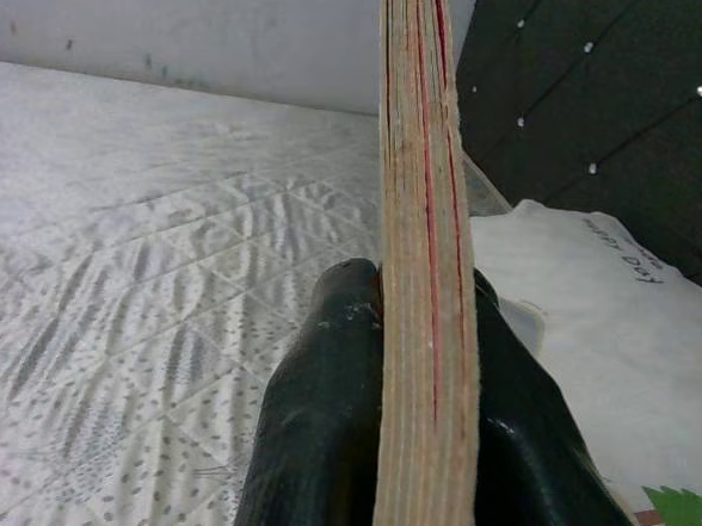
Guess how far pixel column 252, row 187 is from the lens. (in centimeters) 93.6
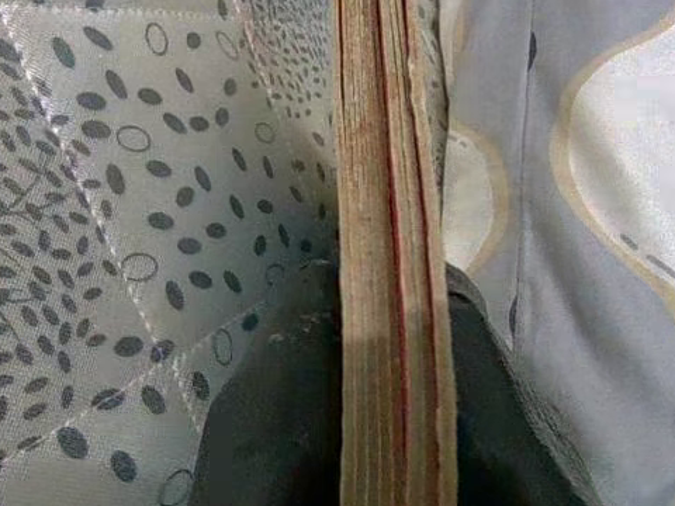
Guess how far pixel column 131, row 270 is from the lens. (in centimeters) 12.6
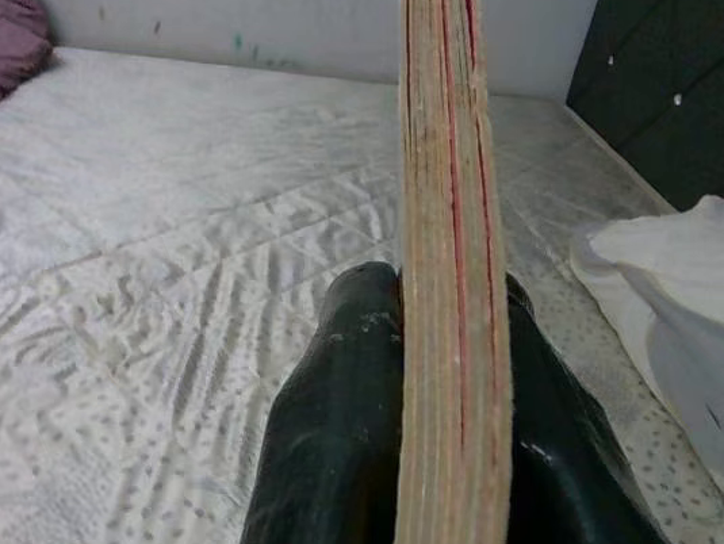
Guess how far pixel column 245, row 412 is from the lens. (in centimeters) 53.1
